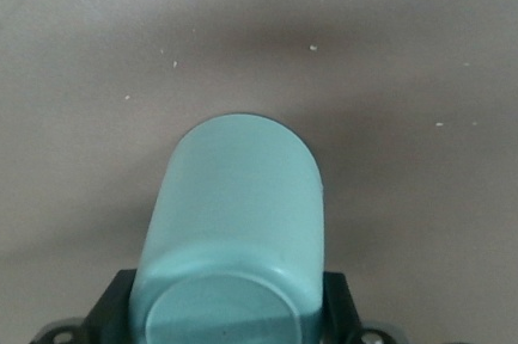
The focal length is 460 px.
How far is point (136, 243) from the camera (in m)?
0.214
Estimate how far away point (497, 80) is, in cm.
18.7
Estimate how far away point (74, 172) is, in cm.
20.3
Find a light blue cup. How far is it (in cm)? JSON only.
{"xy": [226, 301], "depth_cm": 12.5}
